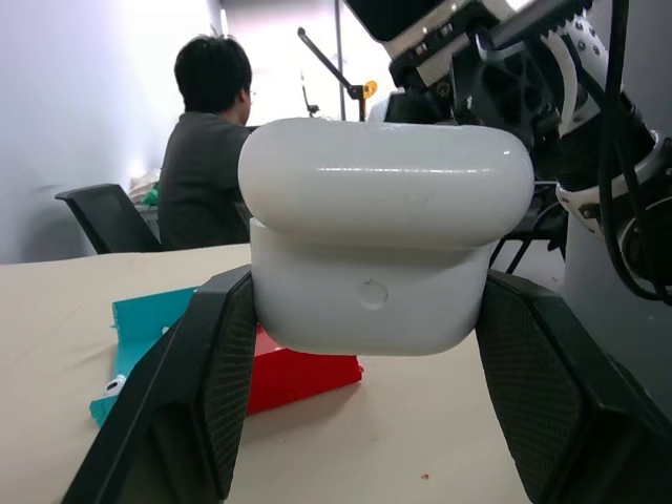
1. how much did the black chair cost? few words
Can't tell from a photo.
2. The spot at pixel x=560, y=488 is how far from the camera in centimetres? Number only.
6.4
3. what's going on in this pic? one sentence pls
A gripper with two black fingers holds a glossy white rounded object above a table with a red and a teal item on it, while someone sits facing away in the background near a robot arm.
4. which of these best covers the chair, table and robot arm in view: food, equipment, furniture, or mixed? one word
Mixed
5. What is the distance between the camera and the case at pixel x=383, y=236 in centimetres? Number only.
7.7
